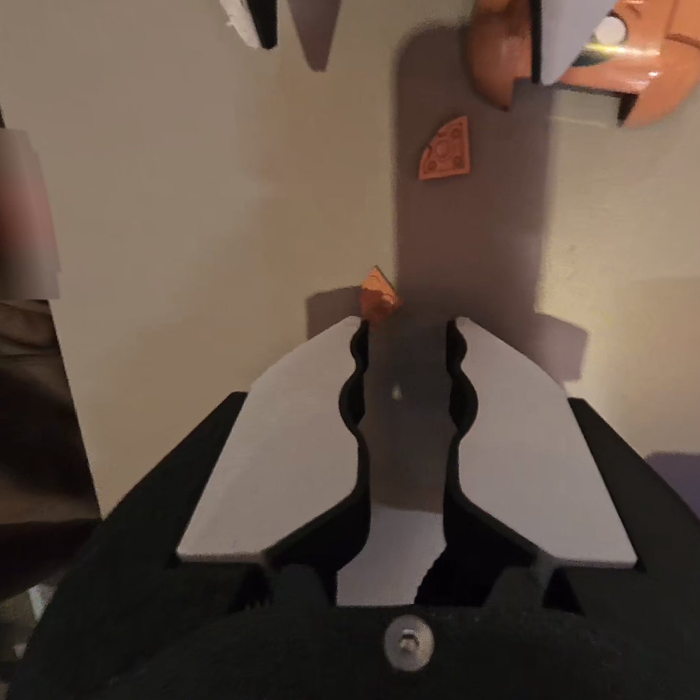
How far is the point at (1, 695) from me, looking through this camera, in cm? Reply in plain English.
Looks like 187.0 cm.

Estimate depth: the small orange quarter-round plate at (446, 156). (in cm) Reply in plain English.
Maybe 12.8 cm.

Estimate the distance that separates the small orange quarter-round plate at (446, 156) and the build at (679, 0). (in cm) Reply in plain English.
Roughly 6.4 cm in a straight line.

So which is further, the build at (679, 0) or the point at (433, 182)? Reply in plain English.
The farther one is the point at (433, 182).

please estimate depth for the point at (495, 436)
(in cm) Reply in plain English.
Somewhere near 8.1 cm.

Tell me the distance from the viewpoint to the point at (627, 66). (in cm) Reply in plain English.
I'd estimate 9.2 cm.

